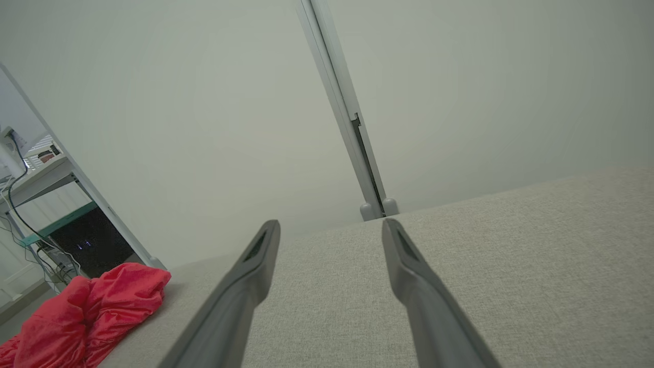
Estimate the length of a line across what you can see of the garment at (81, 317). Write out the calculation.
True span ≈ 11.0 cm
Edge pixels: (60, 294), (112, 349)
Span in pixels = √((112 - 60)² + (349 - 294)²) = 76 px
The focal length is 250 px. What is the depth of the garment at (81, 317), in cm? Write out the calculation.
Depth = focal length · true span / span in pixels = 250 · 11.0 / 76 = 36.2 cm
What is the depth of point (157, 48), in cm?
64.9
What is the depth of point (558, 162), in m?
0.607
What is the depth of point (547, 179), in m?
0.628
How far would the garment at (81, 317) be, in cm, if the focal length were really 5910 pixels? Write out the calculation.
Depth = focal length · true span / span in pixels = 5910 · 11.0 / 76 = 855.4 cm
